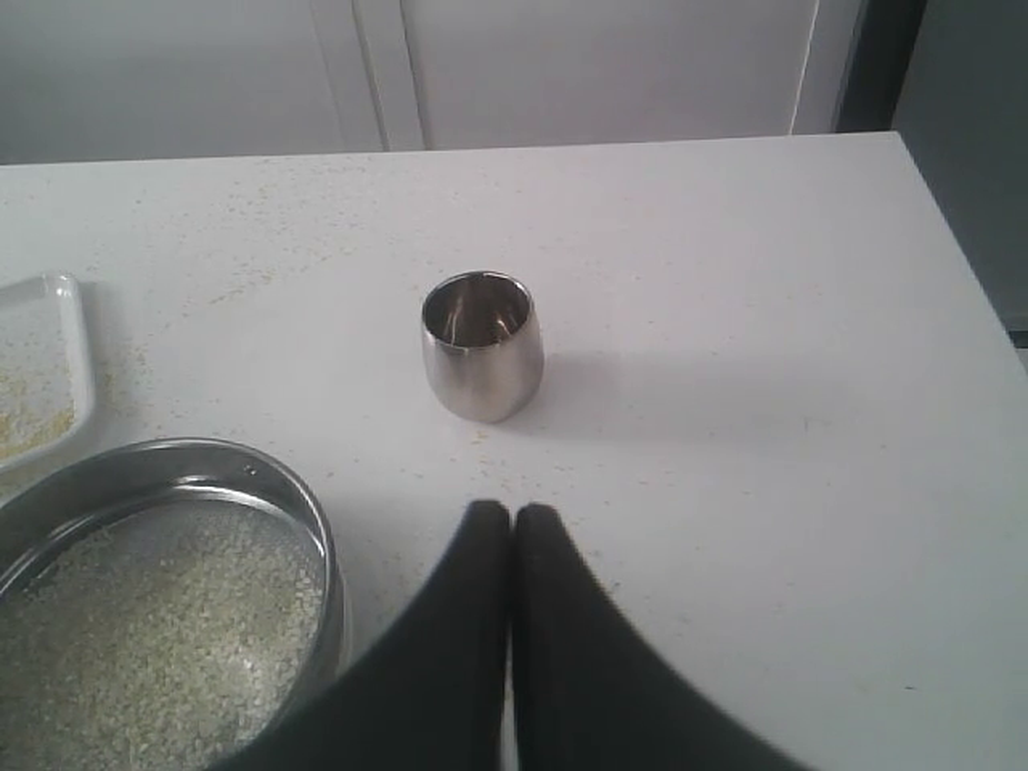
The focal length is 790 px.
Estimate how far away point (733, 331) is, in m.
0.539
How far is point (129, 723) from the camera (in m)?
0.385
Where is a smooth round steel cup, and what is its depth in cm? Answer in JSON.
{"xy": [479, 325], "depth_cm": 50.3}
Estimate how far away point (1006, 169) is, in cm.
101.6
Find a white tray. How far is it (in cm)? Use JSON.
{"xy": [48, 389], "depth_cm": 55.6}
